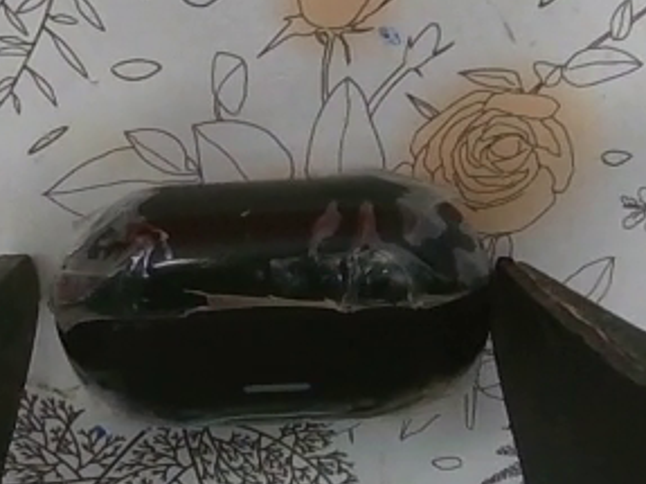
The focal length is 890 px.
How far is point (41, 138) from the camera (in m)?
0.142
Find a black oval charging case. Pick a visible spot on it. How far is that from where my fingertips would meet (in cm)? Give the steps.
Where the fingertips would meet: pixel (262, 281), depth ≈ 14.9 cm
Black oval charging case: pixel (316, 296), depth ≈ 13.0 cm
Forward = object depth − fingertip depth = 13.0 − 14.9 = -1.9 cm
Right of the fingertips ≈ 0.8 cm
Down from the fingertips ≈ 0.0 cm
Straight-line distance = √(forward² + right² + down²) = √((-1.9)² + 0.8² + 0.0²) = 2.1 cm
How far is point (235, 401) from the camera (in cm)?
13.8
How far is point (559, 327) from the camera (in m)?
0.116
